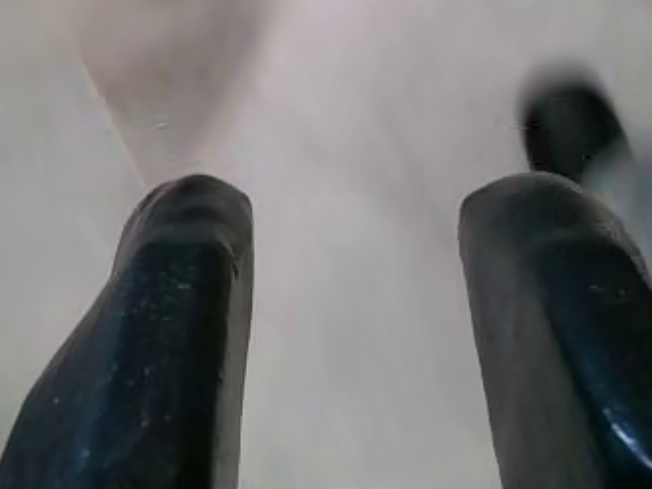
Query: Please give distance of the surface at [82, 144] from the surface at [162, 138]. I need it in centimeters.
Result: Roughly 7 cm in a straight line.
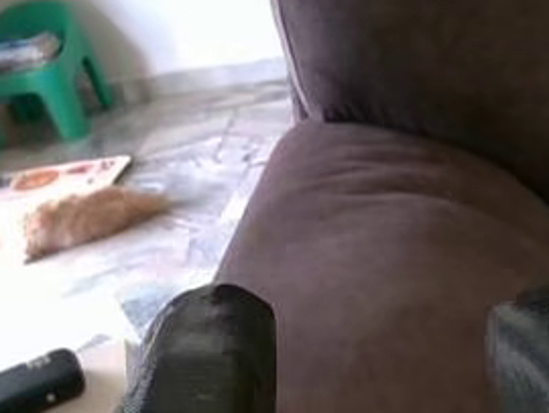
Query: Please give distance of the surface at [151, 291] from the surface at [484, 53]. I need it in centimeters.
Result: Roughly 120 cm in a straight line.
